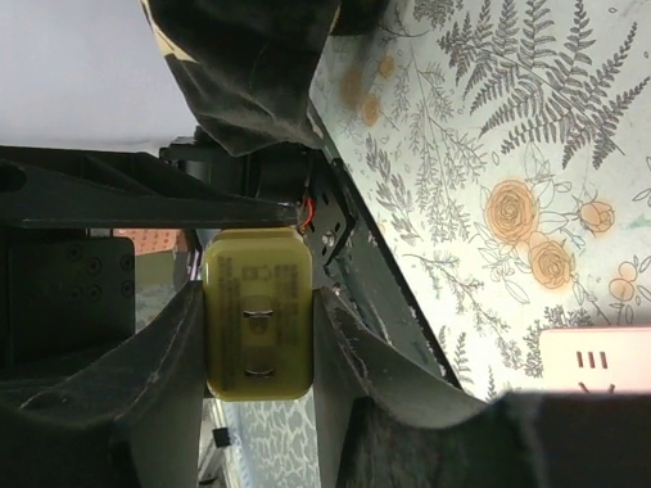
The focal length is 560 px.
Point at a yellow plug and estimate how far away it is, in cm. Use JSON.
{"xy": [257, 260], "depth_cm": 13.2}
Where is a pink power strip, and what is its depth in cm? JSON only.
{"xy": [597, 358], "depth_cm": 26.0}
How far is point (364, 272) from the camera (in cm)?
49.3
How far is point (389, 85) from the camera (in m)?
0.451
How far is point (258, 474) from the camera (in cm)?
74.1
